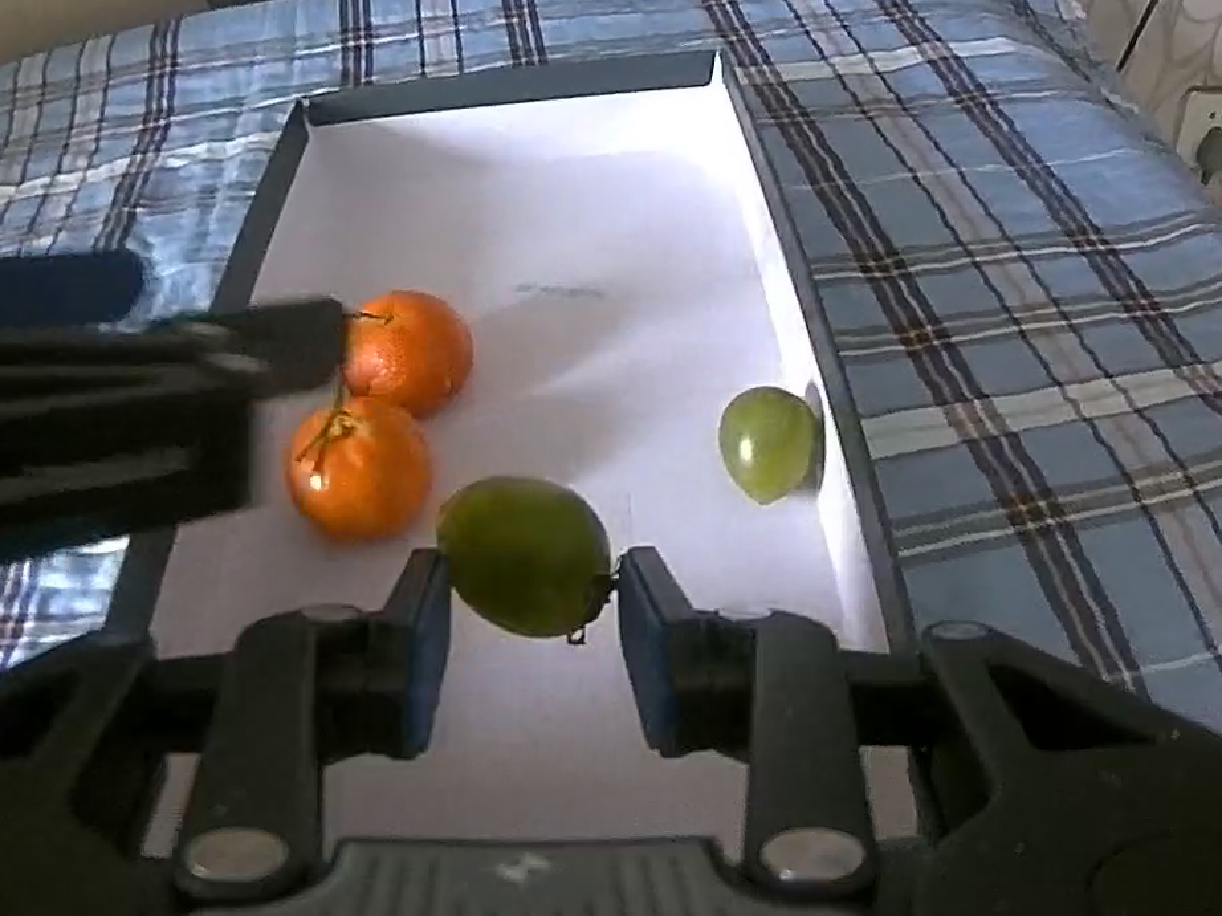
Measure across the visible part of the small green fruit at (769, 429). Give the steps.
Physical size ≈ 2.9 cm
Opposite edges: (757, 388), (790, 496)
Apparent size = √((790 − 757)² + (496 − 388)²) = 113 px
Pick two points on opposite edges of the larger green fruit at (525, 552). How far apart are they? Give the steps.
Physical size ≈ 2.5 cm
Opposite edges: (520, 637), (530, 477)
Apparent size = √((530 − 520)² + (637 − 477)²) = 160 px
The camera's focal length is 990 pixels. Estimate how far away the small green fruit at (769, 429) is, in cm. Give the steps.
Distance = focal length × physical size / apparent size = 990 × 2.9 / 113 = 25.4 cm
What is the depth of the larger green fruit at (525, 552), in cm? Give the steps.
Distance = focal length × physical size / apparent size = 990 × 2.5 / 160 = 15.5 cm
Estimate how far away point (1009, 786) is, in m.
0.06
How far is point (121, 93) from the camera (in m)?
0.48
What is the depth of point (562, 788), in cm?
20.5
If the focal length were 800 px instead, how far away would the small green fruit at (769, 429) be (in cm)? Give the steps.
Distance = focal length × physical size / apparent size = 800 × 2.9 / 113 = 20.5 cm
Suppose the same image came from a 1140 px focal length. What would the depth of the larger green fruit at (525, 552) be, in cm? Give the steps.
Distance = focal length × physical size / apparent size = 1140 × 2.5 / 160 = 17.8 cm
